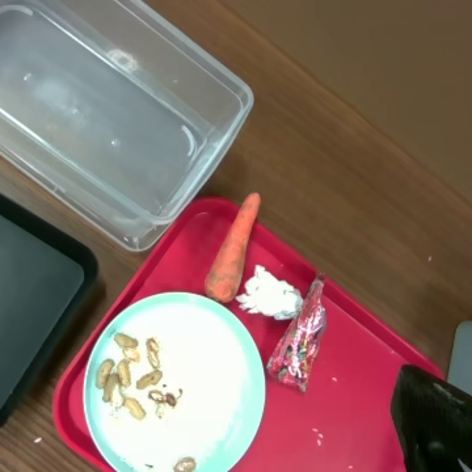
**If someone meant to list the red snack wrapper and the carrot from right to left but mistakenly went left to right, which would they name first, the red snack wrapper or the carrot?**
the carrot

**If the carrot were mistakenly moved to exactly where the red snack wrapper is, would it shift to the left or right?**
right

